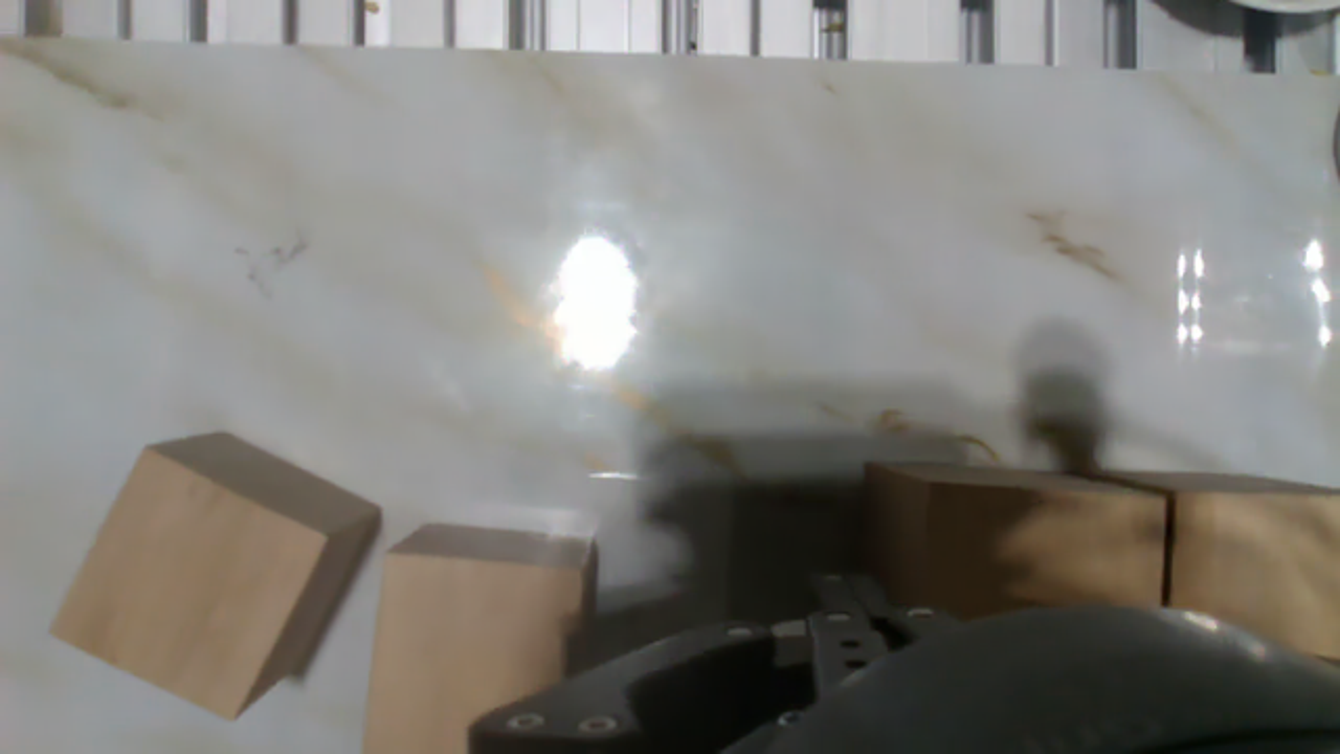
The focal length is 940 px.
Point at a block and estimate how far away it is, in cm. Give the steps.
Pixel: (235, 537)
Edges: (159, 686), (274, 458)
Size in pixels = sqrt((274 - 159)^2 + (686 - 458)^2) = 255 px
Real size: about 6.4 cm
Distance from the camera = focal length * real size / size in pixels = 940 * 6.4 / 255 = 23.6 cm
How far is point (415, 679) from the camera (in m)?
0.228
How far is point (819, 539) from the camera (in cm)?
28.3
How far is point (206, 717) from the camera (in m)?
0.271
